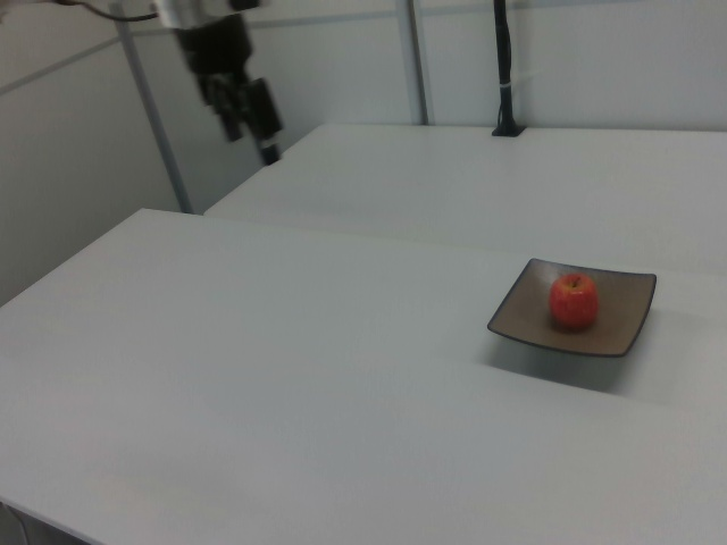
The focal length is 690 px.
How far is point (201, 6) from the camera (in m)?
0.68
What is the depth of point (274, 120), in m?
0.75
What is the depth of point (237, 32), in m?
0.72
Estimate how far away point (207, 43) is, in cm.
70.6
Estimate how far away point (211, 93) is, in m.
0.78
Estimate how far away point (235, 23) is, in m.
0.71
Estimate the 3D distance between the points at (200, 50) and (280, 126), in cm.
11.2
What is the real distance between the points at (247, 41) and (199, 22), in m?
0.06
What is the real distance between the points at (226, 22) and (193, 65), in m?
0.06
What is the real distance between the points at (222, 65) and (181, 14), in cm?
6.5
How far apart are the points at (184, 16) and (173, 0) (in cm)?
1.8
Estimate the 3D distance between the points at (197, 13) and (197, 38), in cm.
2.9
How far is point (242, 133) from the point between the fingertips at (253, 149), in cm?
4.4
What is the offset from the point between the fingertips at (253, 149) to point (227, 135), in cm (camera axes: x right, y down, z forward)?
-3.5, -2.0, 2.0
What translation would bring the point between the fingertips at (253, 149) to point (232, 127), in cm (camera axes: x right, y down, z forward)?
-3.0, -3.0, 1.9
